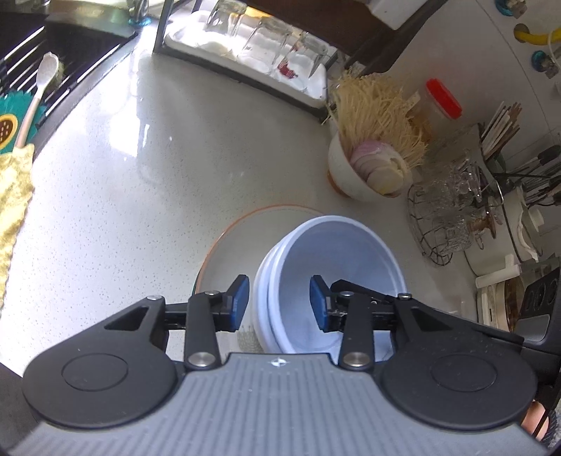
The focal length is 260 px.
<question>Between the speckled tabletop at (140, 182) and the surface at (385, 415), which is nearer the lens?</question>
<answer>the surface at (385, 415)</answer>
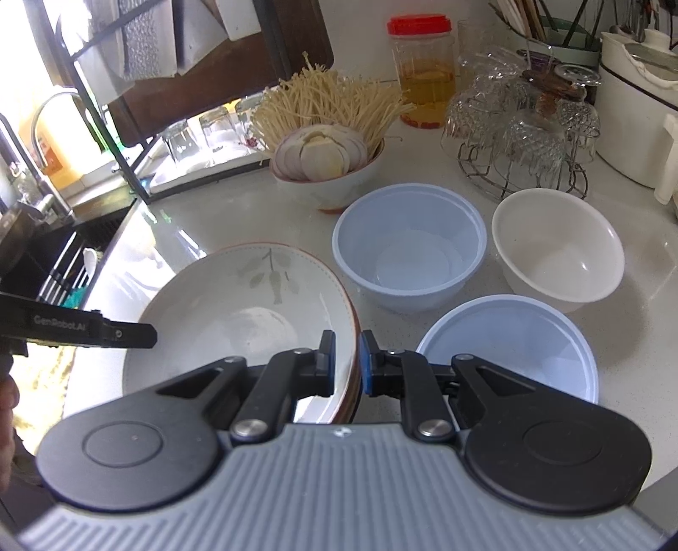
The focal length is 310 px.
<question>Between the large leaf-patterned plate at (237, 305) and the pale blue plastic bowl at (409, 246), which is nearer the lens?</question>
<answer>the large leaf-patterned plate</answer>
